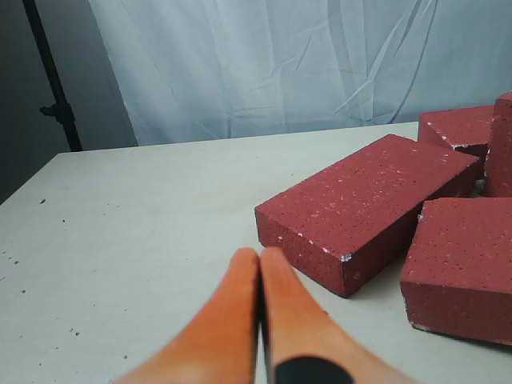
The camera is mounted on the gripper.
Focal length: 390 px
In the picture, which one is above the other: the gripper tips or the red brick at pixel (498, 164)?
In the picture, the red brick at pixel (498, 164) is above the gripper tips.
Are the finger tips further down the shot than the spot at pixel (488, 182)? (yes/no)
Yes.
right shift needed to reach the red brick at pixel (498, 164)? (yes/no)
Yes.
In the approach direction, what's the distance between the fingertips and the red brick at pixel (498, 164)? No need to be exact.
11 inches or so.
